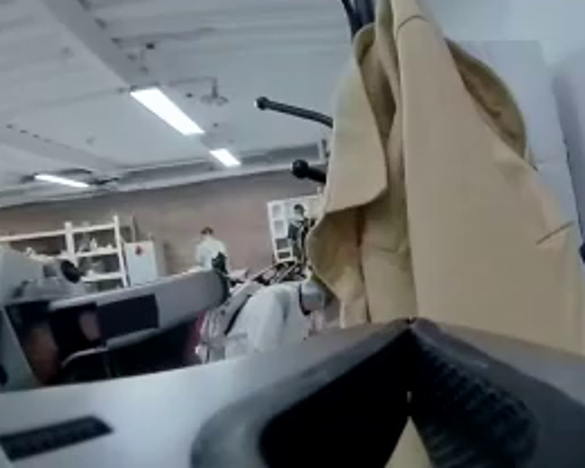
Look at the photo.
jacket pixel = [451, 192]
distance from camera to the spot at [156, 142] = 436 centimeters
the spot at [509, 21] range from camera = 81 centimeters
